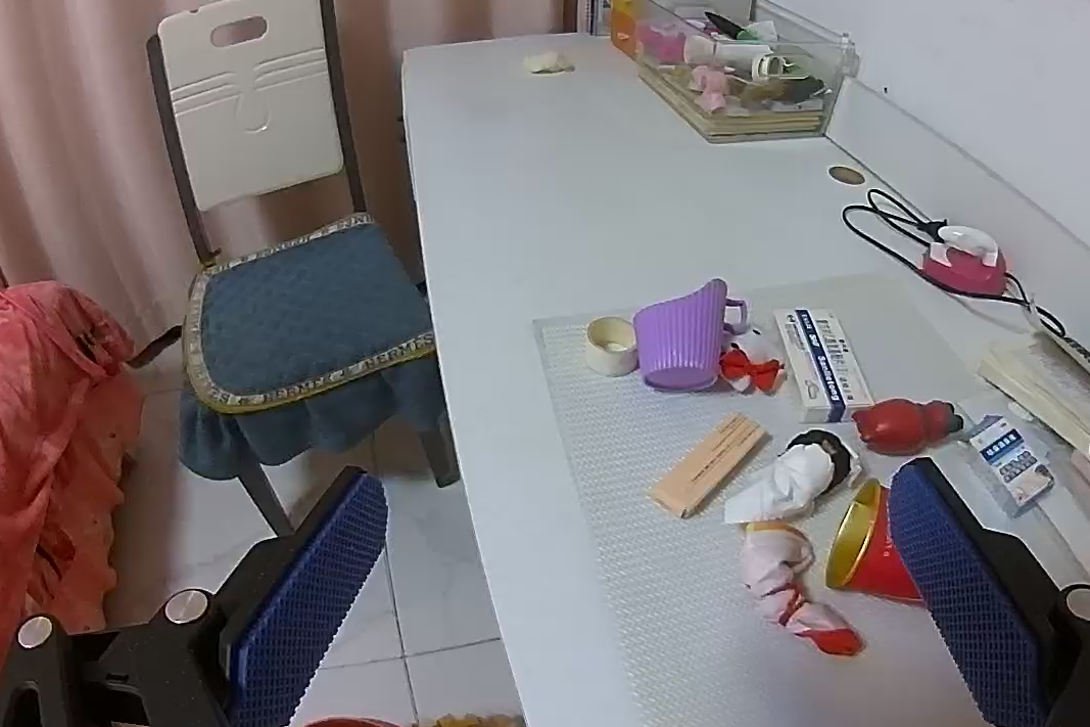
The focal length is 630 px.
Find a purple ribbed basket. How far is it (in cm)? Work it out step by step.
Position in the image: (680, 334)
Opposite edges: (679, 298), (679, 390)
Size in the image = 390 - 298 = 92 px
True size ≈ 6.7 cm
Depth = focal length × true size / size in the image = 630 × 6.7 / 92 = 45.9 cm
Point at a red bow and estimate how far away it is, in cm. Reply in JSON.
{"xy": [738, 367], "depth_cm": 45.5}
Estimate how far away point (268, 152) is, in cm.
102.0
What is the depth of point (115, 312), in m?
1.242
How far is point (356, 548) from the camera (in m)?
0.096
